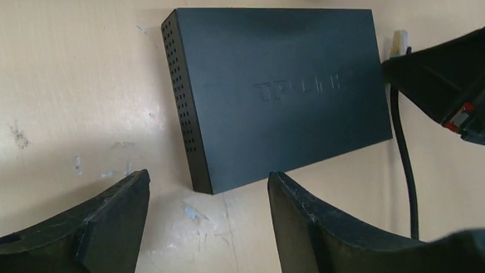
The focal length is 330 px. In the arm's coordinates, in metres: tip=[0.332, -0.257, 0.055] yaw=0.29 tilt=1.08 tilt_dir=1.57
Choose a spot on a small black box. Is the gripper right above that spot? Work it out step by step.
Small black box: at (279, 91)
Spot straight below the gripper: (176, 178)
Gap right in the picture ~ 0.054 m
Gap up in the picture ~ 0.051 m
Picture right, in the arm's axes = (cos(yaw), sin(yaw)) = (cos(0.29), sin(0.29)) = (0.958, 0.286)
Picture up, in the arm's axes = (-sin(yaw), cos(yaw)) = (-0.286, 0.958)
Move = gap right * picture right + gap up * picture up = 0.054 * (0.958, 0.286) + 0.051 * (-0.286, 0.958) = (0.037, 0.064) m
New position = tip + move = (0.332, -0.257) + (0.037, 0.064) = (0.369, -0.193) m
Length of the move = sqrt(0.037**2 + 0.064**2) = 0.074 m
Lined up (within 0.02 m)? 0.074 >= 0.02, so no
